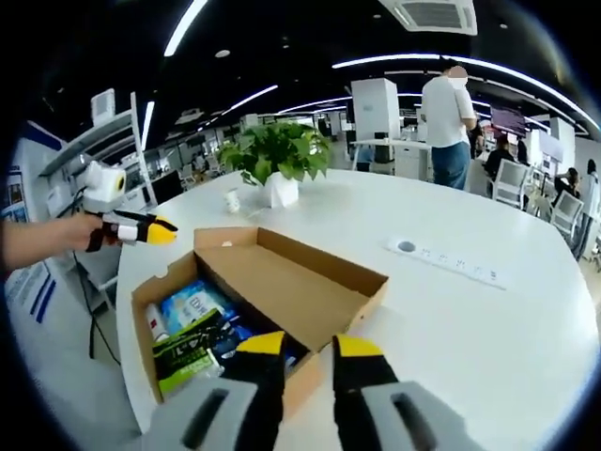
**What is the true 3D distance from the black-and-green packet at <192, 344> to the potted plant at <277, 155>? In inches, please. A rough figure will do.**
21

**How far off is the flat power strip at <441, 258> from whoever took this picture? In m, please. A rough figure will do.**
0.34

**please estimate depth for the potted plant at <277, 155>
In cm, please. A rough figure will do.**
55

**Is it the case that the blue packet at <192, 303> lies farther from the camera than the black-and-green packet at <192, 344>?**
yes

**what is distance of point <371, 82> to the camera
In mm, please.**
3752

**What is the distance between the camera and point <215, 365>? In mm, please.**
154

